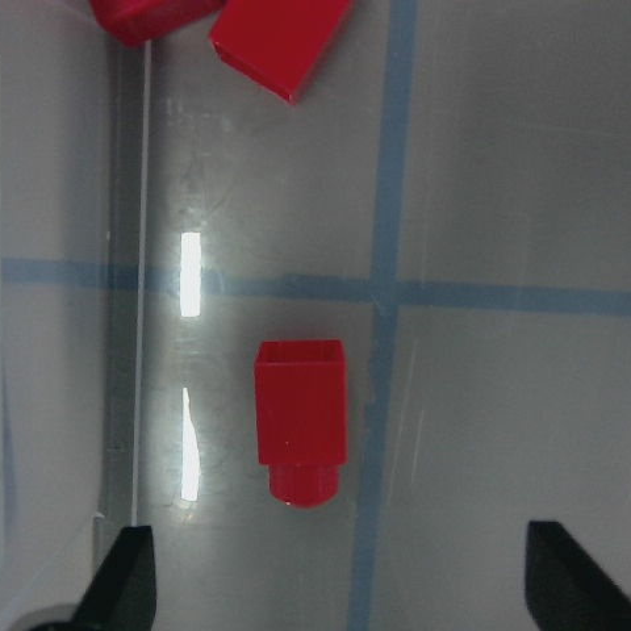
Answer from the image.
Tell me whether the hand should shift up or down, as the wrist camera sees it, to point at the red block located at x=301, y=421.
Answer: Up
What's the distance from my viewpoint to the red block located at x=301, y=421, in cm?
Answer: Approximately 20.5 centimeters
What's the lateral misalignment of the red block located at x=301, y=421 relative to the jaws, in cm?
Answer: Left: 0.8 centimeters
